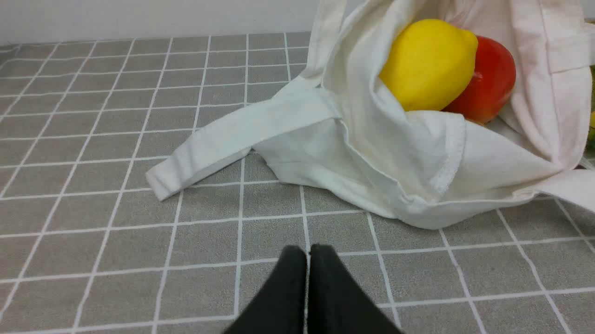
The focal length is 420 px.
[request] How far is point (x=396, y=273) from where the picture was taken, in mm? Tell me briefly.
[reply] 272 mm or so.
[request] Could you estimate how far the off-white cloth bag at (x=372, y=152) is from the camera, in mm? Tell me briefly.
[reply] Roughly 275 mm from the viewpoint.
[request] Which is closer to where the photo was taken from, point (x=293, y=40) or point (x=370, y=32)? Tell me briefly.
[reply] Point (x=370, y=32) is nearer the lens.
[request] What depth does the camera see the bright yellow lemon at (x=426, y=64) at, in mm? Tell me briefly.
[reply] Close to 282 mm.
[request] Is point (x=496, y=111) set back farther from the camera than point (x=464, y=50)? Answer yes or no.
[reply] Yes.
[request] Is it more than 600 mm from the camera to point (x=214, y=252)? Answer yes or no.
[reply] No.
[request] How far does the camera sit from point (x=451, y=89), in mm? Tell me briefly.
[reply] 298 mm from the camera.
